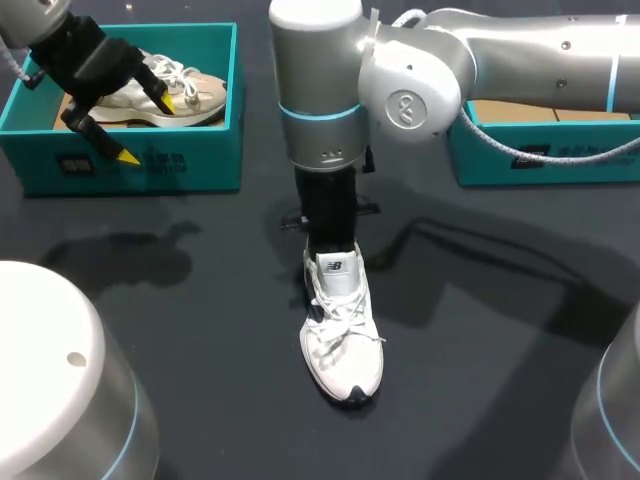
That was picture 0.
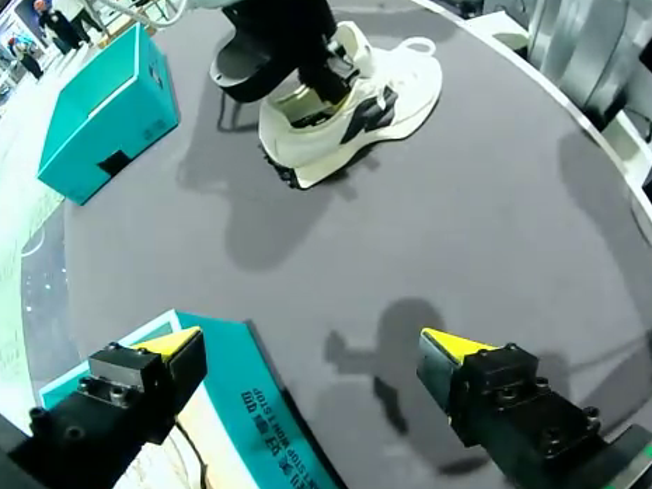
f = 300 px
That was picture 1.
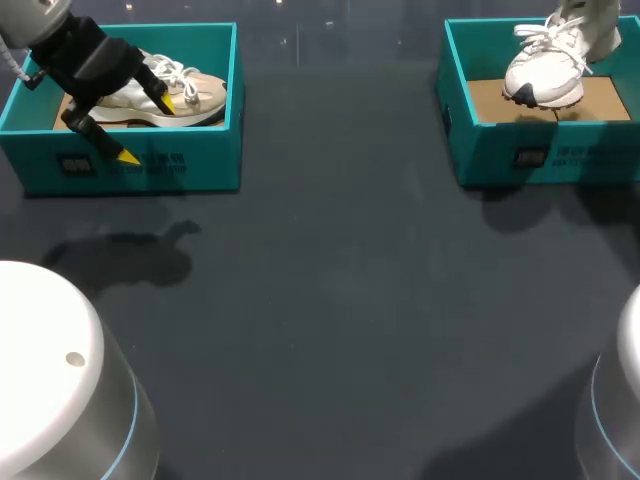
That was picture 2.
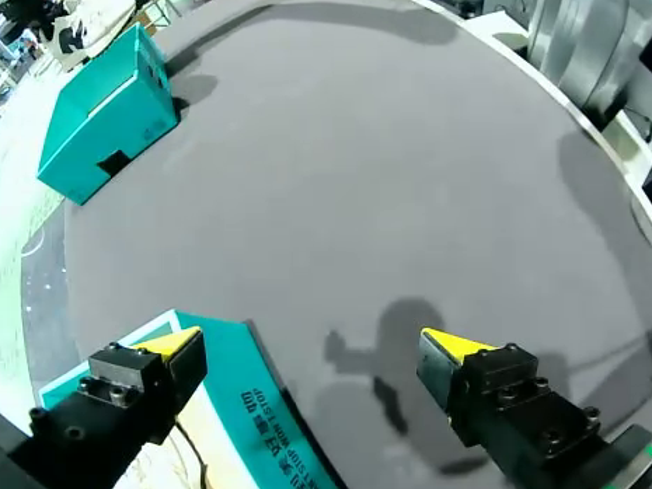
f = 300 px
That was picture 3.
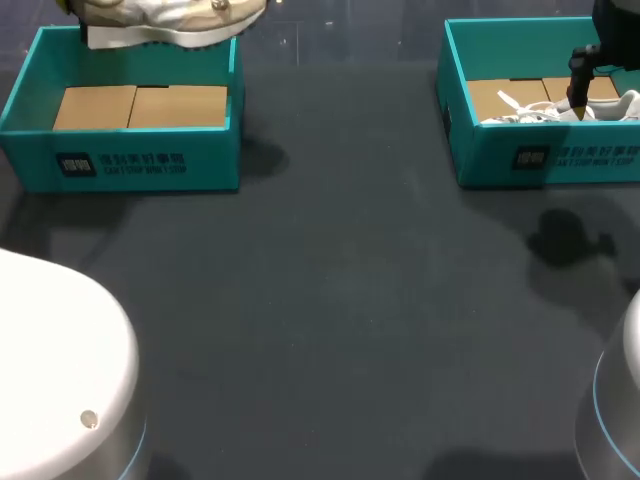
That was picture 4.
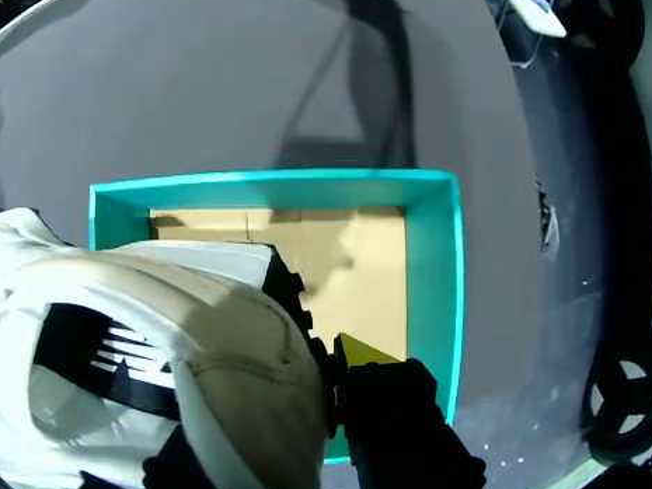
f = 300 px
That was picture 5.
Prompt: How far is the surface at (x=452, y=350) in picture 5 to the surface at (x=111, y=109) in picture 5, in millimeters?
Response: 591 mm or so.

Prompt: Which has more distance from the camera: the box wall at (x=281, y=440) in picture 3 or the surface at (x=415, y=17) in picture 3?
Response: The surface at (x=415, y=17) in picture 3.

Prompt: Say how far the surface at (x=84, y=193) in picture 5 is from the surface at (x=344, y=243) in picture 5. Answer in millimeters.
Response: Roughly 417 mm in a straight line.

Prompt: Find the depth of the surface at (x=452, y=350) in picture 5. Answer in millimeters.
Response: Its depth is about 283 mm.

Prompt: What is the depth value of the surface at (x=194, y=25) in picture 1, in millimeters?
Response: Maybe 650 mm.

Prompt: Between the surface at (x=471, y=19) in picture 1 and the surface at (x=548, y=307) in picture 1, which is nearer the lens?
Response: The nearer one is the surface at (x=548, y=307) in picture 1.

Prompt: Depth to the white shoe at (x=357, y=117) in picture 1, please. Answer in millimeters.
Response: About 322 mm from the camera.

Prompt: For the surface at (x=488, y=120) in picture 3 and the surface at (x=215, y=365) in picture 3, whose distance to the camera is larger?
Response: The surface at (x=488, y=120) in picture 3.

